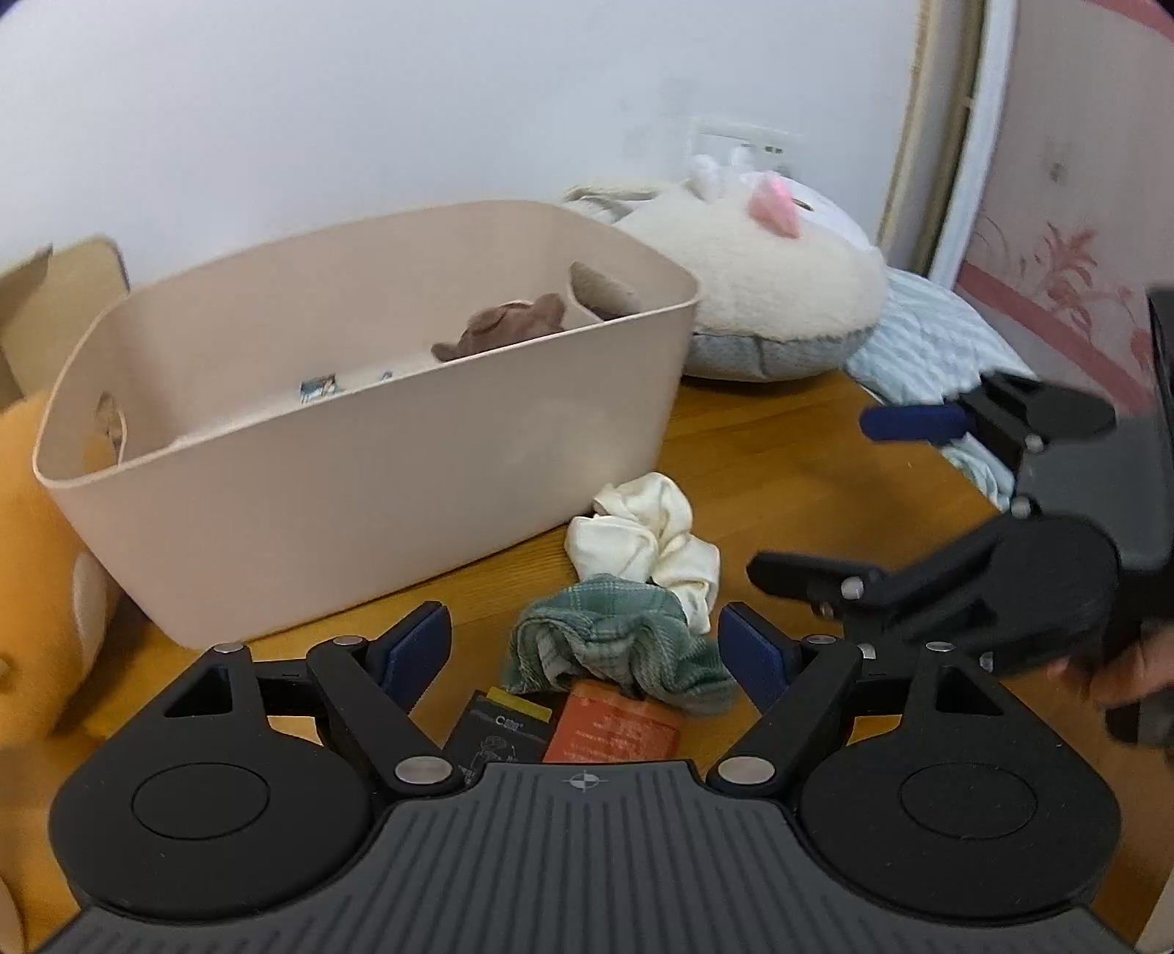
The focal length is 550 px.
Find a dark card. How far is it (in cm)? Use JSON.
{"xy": [503, 731], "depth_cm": 16.0}
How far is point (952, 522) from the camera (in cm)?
30.4
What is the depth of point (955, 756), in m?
0.054
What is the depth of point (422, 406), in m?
0.168
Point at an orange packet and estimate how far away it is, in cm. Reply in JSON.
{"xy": [613, 723], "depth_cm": 15.1}
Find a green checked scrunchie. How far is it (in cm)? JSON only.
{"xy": [624, 643], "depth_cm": 15.8}
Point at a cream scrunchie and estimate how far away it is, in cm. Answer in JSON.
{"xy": [650, 540], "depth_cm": 22.6}
